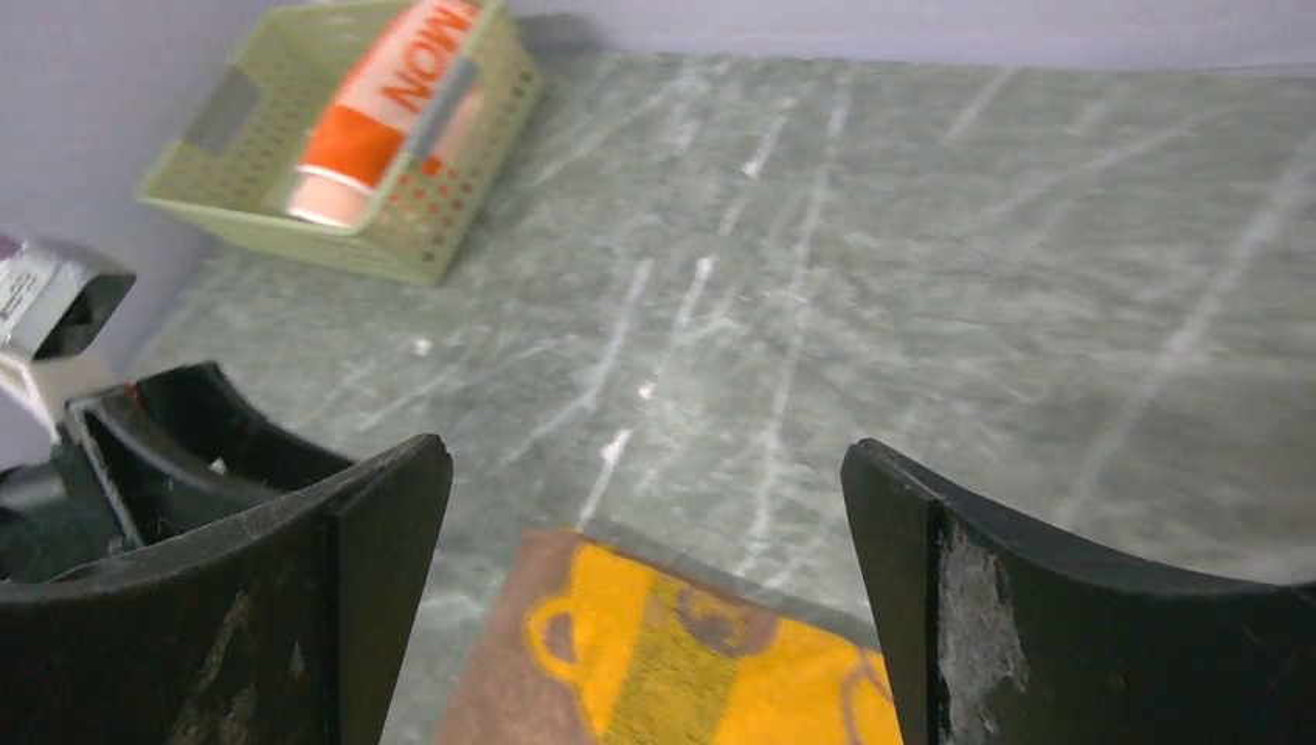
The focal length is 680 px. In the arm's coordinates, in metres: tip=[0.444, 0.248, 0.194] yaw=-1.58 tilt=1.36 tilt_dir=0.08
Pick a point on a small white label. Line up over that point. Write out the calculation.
Small white label: pixel (30, 270)
Spot straight below the gripper: (807, 585)
Gap right in the picture ~ -0.236 m
Gap up in the picture ~ 0.090 m
Picture right, in the arm's axes = (cos(yaw), sin(yaw)) = (cos(-1.58), sin(-1.58)) = (-0.009, -1.000)
Picture up, in the arm's axes = (-sin(yaw), cos(yaw)) = (1.000, -0.009)
Move = gap right * picture right + gap up * picture up = -0.236 * (-0.009, -1.000) + 0.090 * (1.000, -0.009) = (0.092, 0.235) m
Goal = tip + move = (0.444, 0.248) + (0.092, 0.235) = (0.536, 0.483) m
Length of the move = sqrt(0.092**2 + 0.235**2) = 0.252 m
Lined up before the move (within 0.02 m)? 0.252 >= 0.02, so no
